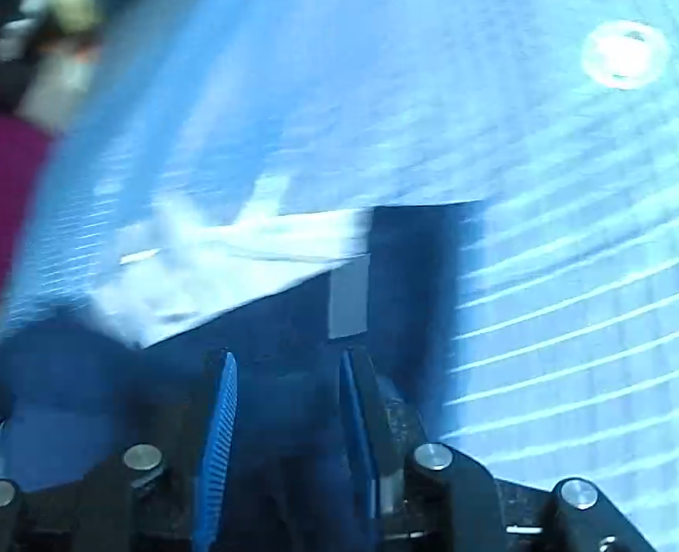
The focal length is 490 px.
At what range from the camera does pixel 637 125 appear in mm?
174

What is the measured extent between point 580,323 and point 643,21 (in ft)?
0.49

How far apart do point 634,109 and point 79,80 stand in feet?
4.64

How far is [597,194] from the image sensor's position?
18.0 cm

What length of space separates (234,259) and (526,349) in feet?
0.72

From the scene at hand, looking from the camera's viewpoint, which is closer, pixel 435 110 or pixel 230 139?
pixel 435 110

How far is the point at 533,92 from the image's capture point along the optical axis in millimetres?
219

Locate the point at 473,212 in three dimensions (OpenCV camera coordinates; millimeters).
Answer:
(64, -29, 224)

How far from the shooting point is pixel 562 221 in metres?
0.19

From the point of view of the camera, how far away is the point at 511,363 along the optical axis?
184 millimetres

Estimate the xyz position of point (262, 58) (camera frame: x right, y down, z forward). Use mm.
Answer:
(-72, -211, 437)

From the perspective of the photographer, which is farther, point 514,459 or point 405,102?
point 405,102

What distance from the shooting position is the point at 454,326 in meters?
0.21

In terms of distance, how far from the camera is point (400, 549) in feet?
0.22

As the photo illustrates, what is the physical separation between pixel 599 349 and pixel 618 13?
0.17 m

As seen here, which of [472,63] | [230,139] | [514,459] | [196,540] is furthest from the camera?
[230,139]

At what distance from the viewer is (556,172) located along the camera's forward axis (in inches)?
7.77
